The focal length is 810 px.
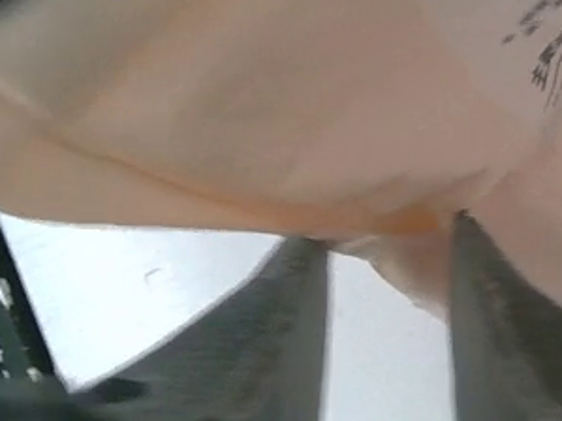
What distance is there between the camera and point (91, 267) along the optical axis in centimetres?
28.0

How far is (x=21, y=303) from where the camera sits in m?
0.283

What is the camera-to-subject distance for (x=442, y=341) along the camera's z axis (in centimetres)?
25.7

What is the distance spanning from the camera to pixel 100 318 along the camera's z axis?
27.7cm

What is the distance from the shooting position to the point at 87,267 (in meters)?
0.280

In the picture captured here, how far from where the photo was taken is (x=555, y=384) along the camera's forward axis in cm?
7.4

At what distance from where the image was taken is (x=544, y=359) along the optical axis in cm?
8.2
